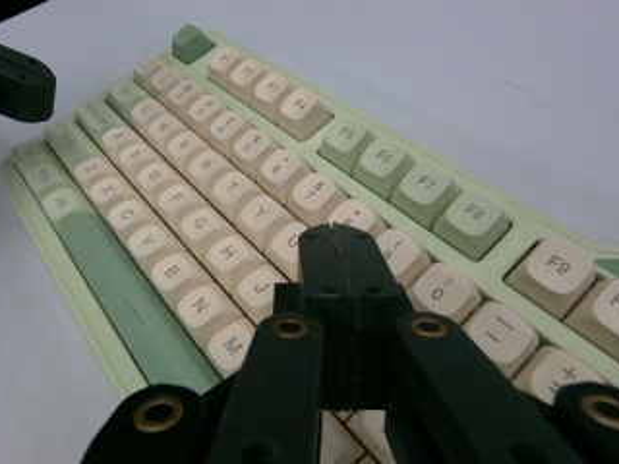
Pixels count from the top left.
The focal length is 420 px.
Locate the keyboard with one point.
[206, 194]

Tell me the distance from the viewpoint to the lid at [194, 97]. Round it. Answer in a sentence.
I can't spot any lid.

